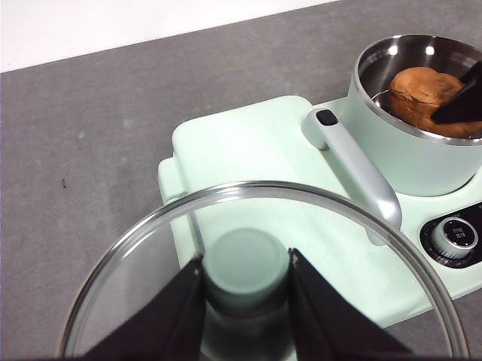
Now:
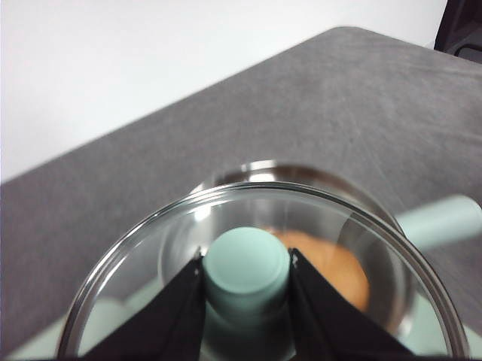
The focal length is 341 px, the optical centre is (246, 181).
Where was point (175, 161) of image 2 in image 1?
[333, 45]
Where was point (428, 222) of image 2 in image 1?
out of view
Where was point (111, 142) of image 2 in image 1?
[284, 19]
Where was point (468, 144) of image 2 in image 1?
out of view
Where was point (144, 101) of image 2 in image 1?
out of view
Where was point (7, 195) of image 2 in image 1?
[207, 39]
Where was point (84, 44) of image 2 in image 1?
out of view
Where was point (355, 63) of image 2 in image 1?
out of view
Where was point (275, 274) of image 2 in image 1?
moved
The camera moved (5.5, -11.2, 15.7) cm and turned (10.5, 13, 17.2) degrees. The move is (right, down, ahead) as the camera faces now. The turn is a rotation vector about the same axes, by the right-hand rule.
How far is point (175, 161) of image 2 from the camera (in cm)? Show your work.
Same point in image 1: (333, 45)
Lens distortion: small
With the camera's turn undone = (333, 45) rotated by (-10.5, -13, -17.2) degrees = (221, 108)
Disparity in y = 108 - 161 = -53 px
Pixels from centre = 108 - 181 = -73 px
Depth = (focal length · move down - pixels from centre · move ahead) / disparity = (341 · (-11.2) - (-73) · 15.7) / (-53) = (-3819.2 - (-1146.1)) / (-53) = -2673.1 / (-53) = 50.4 cm
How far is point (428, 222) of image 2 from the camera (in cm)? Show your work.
Same point in image 1: out of view, so can't triangulate
Depth by eye ≈ 26.0 cm
